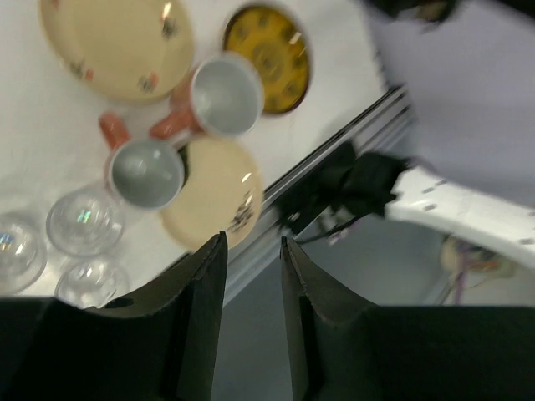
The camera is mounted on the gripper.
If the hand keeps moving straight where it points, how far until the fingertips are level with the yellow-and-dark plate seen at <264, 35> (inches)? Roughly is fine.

15 in.

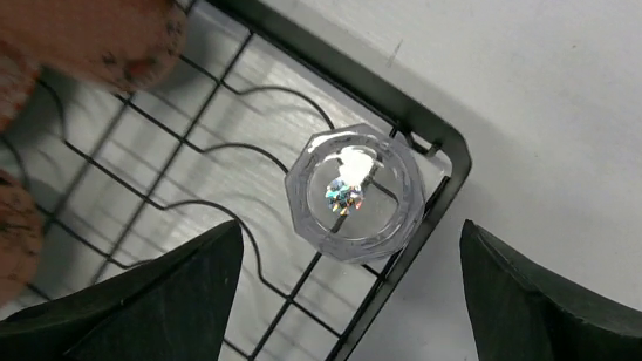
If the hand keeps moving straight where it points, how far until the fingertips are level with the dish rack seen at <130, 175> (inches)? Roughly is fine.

3 in.

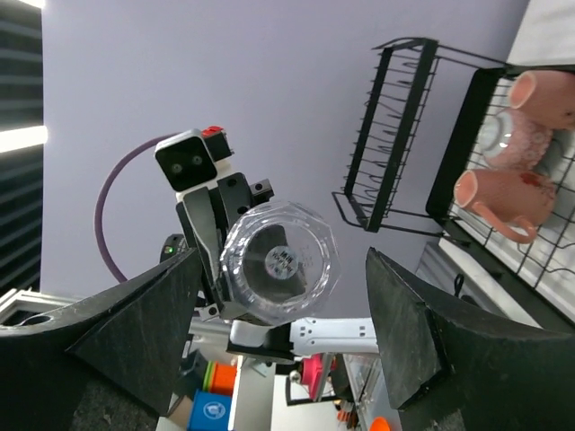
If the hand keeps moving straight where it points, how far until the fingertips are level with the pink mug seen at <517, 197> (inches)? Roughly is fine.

9 in.

